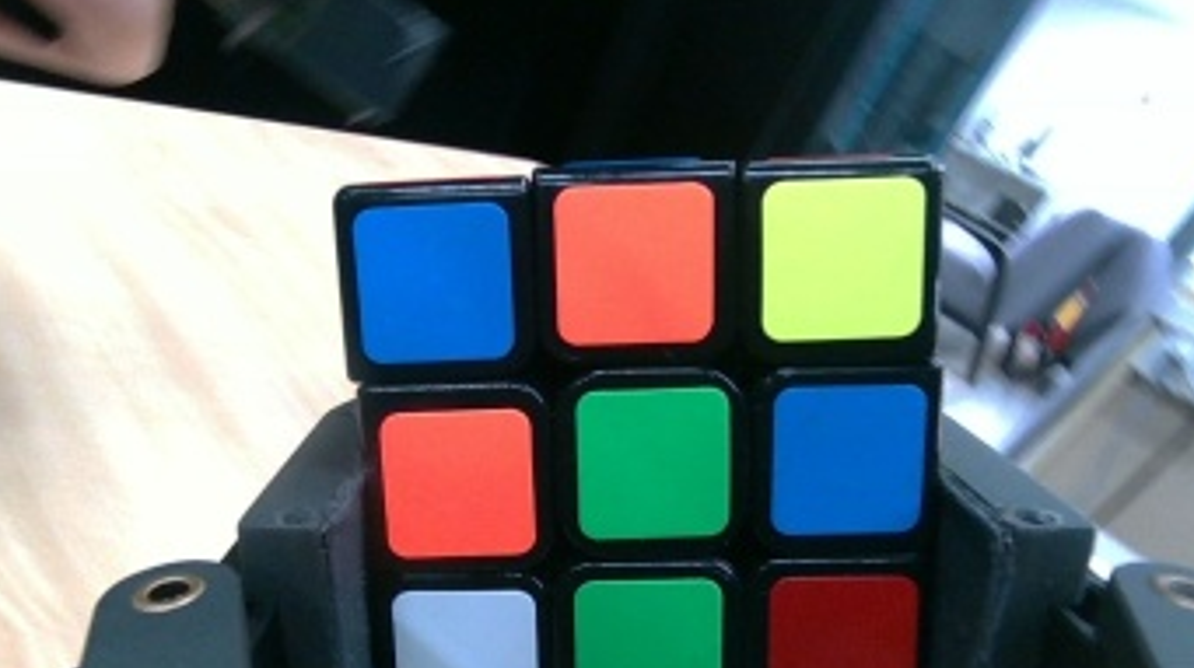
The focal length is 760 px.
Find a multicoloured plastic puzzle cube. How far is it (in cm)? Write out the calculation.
Position in the image: (642, 327)
Opposite edges: (370, 451), (934, 438)
Size in the image = √((934 - 370)² + (451 - 438)²) = 564 px
True size ≈ 5.7 cm
Distance = focal length · true size / size in the image = 760 · 5.7 / 564 = 7.7 cm
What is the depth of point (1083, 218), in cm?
284.5
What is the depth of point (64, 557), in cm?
18.2
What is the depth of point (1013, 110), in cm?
395.5
